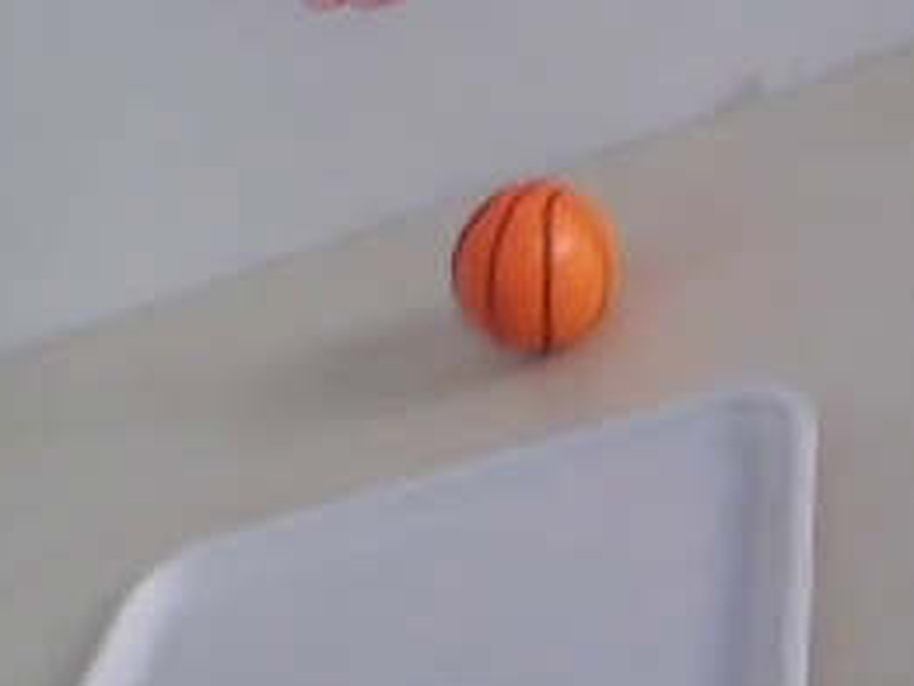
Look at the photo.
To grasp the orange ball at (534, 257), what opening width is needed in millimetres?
Approximately 54 mm
